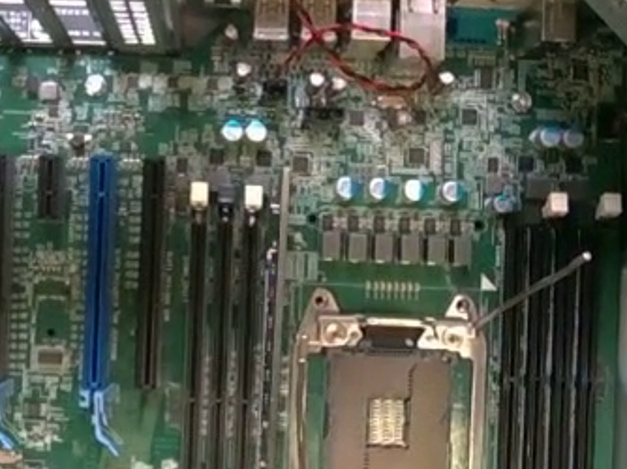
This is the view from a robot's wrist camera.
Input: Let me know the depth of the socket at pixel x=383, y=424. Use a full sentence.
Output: Measured from the camera, the socket at pixel x=383, y=424 is 300 mm away.
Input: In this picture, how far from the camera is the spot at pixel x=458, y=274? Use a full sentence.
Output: The spot at pixel x=458, y=274 has a depth from the camera of 306 mm.
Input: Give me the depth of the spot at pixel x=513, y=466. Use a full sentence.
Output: The distance from the camera to the spot at pixel x=513, y=466 is 306 mm.
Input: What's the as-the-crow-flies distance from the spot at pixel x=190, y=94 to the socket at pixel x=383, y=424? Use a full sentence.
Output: As the crow flies, the spot at pixel x=190, y=94 to the socket at pixel x=383, y=424 is 153 mm.
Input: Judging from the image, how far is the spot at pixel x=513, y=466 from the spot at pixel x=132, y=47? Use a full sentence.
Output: The direct distance between the spot at pixel x=513, y=466 and the spot at pixel x=132, y=47 works out to 224 mm.
